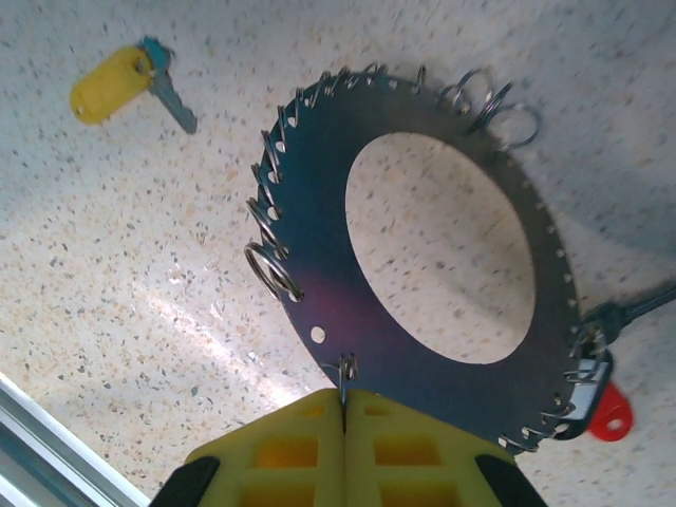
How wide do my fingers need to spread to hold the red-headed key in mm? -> About 17 millimetres.
